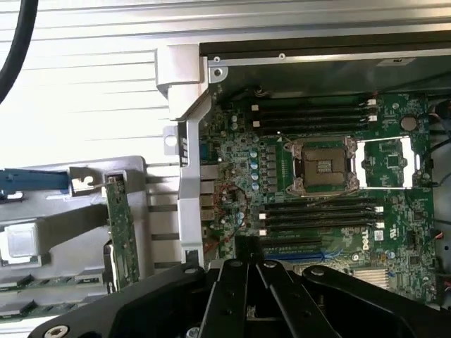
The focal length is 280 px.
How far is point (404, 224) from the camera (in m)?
0.357
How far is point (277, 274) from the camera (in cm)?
10.5
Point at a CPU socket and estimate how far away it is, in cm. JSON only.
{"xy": [323, 160], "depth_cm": 35.8}
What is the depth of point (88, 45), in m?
0.380
